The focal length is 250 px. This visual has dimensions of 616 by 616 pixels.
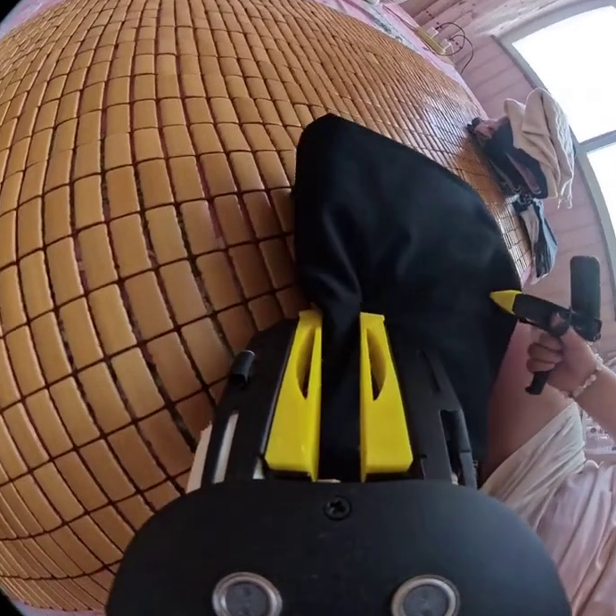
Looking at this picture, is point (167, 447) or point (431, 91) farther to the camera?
point (431, 91)

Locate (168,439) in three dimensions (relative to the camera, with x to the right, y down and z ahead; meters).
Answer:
(-0.111, 0.098, 0.163)

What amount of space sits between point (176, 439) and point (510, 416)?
0.587 m

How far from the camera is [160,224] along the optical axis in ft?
0.634

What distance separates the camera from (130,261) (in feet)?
0.580

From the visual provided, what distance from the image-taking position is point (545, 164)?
469mm

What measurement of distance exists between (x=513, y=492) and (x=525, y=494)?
25mm

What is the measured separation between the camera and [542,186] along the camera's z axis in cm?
52.9

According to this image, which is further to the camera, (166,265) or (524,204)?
(524,204)

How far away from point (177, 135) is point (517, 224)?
108.9 cm

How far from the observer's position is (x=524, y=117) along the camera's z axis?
44.9 cm

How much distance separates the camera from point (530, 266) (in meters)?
0.728

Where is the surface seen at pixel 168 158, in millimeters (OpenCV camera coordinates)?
(-142, -144, 203)

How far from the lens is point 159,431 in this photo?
0.530 ft

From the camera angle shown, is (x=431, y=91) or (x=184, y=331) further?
(x=431, y=91)

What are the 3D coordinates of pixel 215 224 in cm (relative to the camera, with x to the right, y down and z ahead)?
(-8.6, -7.5, 21.6)

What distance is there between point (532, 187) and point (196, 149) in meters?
0.975

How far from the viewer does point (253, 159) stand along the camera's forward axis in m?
0.248

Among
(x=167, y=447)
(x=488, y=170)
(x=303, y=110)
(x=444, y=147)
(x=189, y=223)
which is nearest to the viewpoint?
(x=167, y=447)

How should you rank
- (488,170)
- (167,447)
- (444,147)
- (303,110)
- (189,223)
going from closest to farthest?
(167,447), (189,223), (303,110), (444,147), (488,170)

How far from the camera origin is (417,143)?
1.477 feet

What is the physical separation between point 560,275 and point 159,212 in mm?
2571

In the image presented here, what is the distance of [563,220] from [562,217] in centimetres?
2.3
